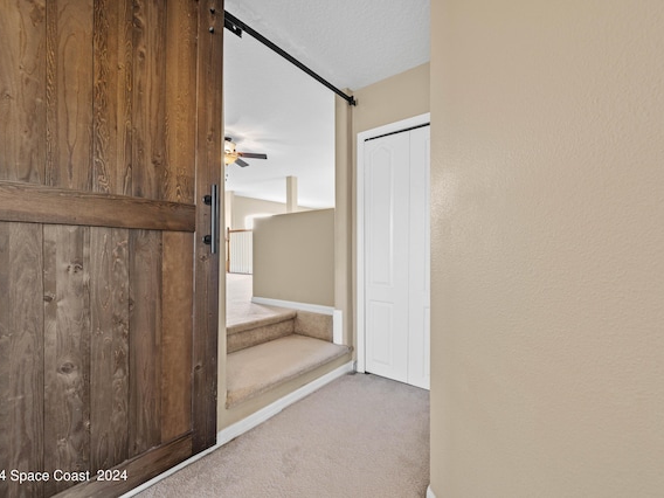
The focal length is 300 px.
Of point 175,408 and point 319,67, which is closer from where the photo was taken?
point 175,408

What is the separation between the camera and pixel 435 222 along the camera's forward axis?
1150 mm

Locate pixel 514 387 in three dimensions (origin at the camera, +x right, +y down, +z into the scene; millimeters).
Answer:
(490, 370, 786)

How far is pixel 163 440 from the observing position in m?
1.34

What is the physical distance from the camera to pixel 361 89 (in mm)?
2530

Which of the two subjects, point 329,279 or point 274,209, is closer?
point 329,279

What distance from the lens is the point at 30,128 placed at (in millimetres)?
1024

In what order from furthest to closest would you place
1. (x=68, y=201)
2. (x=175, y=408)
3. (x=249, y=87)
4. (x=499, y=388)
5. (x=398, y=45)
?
(x=249, y=87) → (x=398, y=45) → (x=175, y=408) → (x=68, y=201) → (x=499, y=388)

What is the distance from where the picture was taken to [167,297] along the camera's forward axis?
1363 mm

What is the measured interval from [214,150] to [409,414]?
1915mm

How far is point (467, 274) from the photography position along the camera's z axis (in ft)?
3.15

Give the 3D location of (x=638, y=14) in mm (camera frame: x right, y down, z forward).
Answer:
(589, -449, 558)

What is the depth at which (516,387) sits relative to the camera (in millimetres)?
784

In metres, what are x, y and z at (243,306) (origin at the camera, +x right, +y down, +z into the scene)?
(-0.94, 0.62, 3.19)

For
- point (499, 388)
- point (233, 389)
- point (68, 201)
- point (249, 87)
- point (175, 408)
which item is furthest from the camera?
point (249, 87)

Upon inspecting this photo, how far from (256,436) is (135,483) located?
0.56m

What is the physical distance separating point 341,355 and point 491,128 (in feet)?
6.67

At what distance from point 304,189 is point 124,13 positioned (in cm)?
714

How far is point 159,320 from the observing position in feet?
4.40

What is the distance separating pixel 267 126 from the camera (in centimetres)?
379

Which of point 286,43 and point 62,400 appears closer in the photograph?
point 62,400

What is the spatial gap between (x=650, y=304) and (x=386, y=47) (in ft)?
6.90

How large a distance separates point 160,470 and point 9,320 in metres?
0.86
